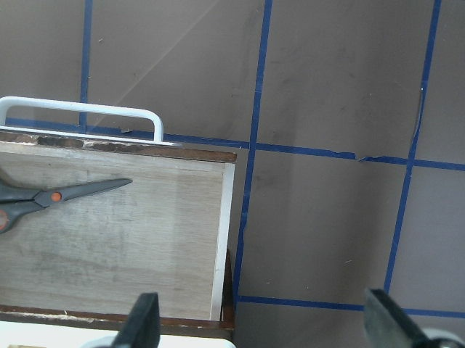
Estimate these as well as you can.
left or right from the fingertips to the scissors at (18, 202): left
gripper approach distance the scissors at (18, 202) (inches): 8
